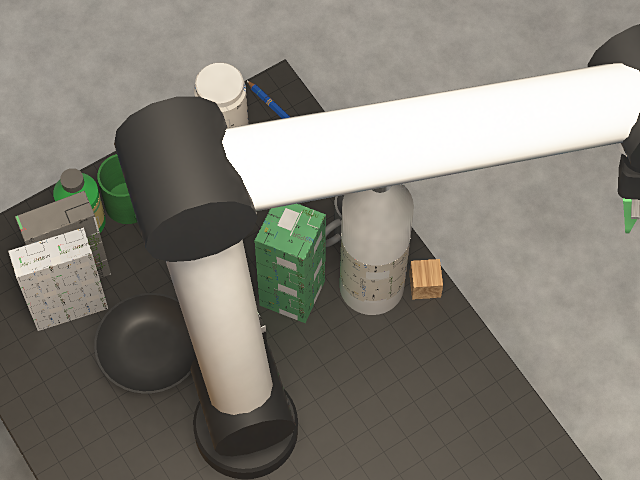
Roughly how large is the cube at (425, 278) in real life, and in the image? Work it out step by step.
Real size: about 5.2 cm
Edge pixels: (424, 260), (427, 297)
Apparent size = sqrt((427 - 424)^2 + (297 - 260)^2) = 37 px
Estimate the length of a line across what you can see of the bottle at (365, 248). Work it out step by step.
Real size: about 8.4 cm
Edge pixels: (341, 247), (408, 250)
Apparent size = sqrt((408 - 341)^2 + (250 - 247)^2) = 67 px
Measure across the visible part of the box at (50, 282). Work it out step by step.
Real size: about 9.6 cm
Edge pixels: (22, 291), (96, 268)
Apparent size = sqrt((96 - 22)^2 + (291 - 268)^2) = 77 px
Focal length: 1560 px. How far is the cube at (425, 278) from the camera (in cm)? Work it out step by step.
Distance from the camera = focal length * real size / apparent size = 1560 * 5.2 / 37 = 219.2 cm
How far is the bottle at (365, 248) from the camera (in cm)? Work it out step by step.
Distance from the camera = focal length * real size / apparent size = 1560 * 8.4 / 67 = 195.6 cm
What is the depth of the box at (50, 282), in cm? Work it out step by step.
Distance from the camera = focal length * real size / apparent size = 1560 * 9.6 / 77 = 194.5 cm
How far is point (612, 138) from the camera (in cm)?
151.0
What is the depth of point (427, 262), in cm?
209.0
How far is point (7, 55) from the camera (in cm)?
331.2
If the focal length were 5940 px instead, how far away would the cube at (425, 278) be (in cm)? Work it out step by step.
Distance from the camera = focal length * real size / apparent size = 5940 * 5.2 / 37 = 834.8 cm
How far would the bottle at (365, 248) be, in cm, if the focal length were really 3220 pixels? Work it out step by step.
Distance from the camera = focal length * real size / apparent size = 3220 * 8.4 / 67 = 403.7 cm
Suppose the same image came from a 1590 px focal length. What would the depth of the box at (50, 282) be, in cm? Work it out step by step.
Distance from the camera = focal length * real size / apparent size = 1590 * 9.6 / 77 = 198.2 cm
